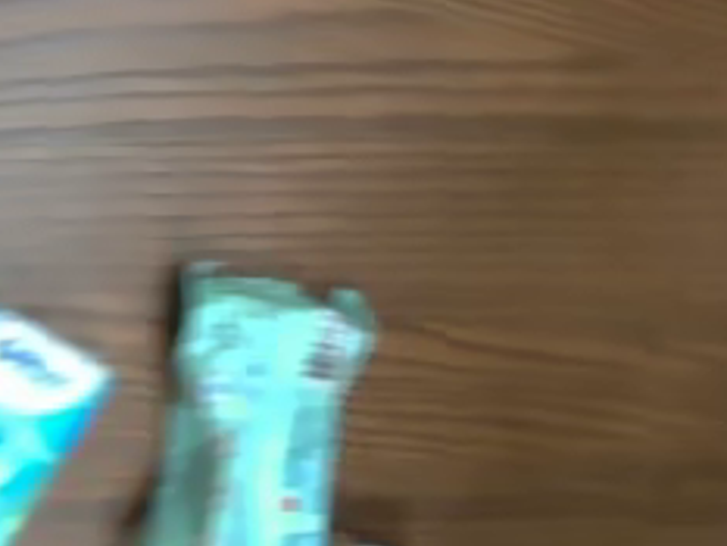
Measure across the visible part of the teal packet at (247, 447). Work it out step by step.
Physical span ≈ 6.0 cm
Edge pixels: (168, 433), (330, 462)
Span in pixels = √((330 − 168)² + (462 − 433)²) = 165 px
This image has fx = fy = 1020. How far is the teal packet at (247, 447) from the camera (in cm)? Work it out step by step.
Distance from the camera = focal length × physical span ÷ span in pixels = 1020 × 6.0 ÷ 165 = 37.1 cm
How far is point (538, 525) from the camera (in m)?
0.457
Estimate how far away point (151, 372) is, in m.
0.364
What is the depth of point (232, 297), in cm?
34.7
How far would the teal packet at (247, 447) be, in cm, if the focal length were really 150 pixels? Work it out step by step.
Distance from the camera = focal length × physical span ÷ span in pixels = 150 × 6.0 ÷ 165 = 5.5 cm
